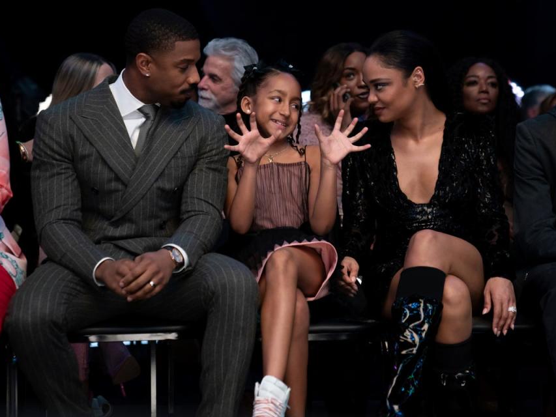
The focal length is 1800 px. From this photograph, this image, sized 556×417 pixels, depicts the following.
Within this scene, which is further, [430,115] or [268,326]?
[430,115]

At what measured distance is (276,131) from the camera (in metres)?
7.05

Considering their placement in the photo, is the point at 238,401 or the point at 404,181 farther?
the point at 404,181

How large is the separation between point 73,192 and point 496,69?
4605mm

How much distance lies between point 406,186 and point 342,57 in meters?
2.67

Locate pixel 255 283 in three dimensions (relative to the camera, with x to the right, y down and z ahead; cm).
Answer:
(-7, 25, 605)

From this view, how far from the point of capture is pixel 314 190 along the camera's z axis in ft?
22.9

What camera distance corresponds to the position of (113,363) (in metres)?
7.94

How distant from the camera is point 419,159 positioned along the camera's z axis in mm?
7118

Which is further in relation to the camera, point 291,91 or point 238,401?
point 291,91

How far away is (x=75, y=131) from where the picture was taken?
646 cm

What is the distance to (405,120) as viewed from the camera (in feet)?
23.7

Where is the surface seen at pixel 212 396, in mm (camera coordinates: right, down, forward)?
(-210, 607, 5812)

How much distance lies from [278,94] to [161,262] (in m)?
1.46

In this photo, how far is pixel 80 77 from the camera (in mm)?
8718

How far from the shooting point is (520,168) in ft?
23.5

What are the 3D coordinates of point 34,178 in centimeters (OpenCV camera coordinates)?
(-88, -11, 650)

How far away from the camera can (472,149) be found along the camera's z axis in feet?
23.1

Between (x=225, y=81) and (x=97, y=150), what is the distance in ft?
10.6

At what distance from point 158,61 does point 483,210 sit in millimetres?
1369

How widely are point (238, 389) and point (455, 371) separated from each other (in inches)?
29.8
